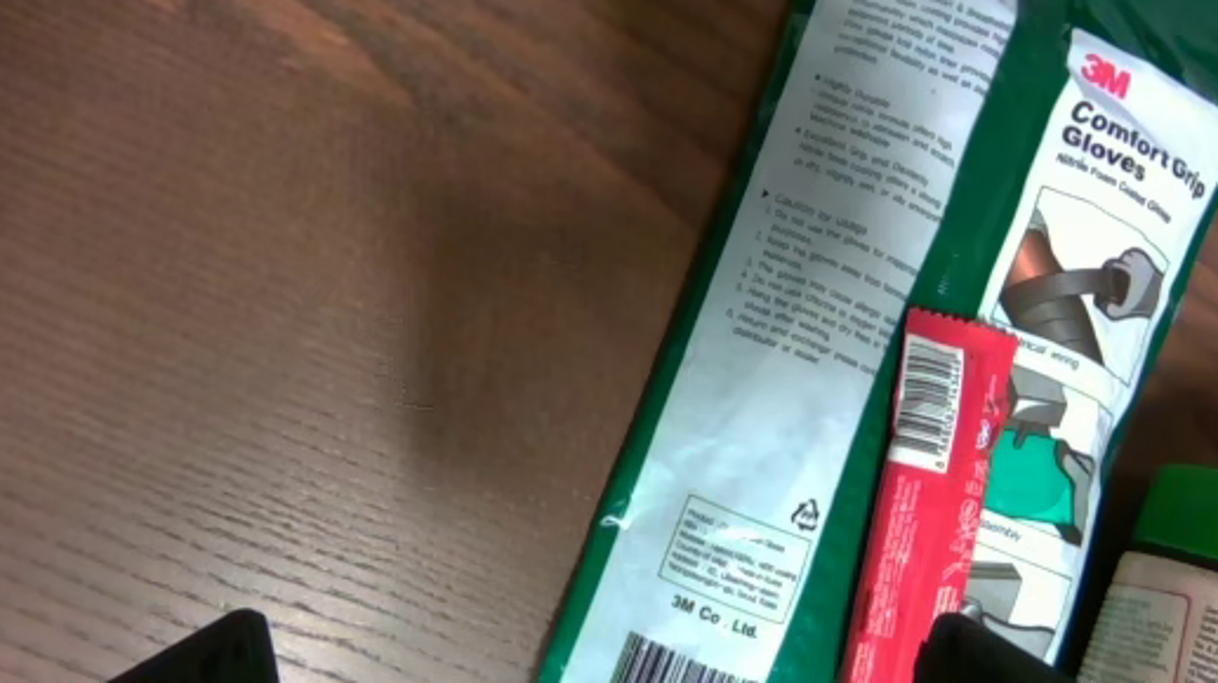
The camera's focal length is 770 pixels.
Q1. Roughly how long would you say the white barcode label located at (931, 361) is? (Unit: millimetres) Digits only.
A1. 32

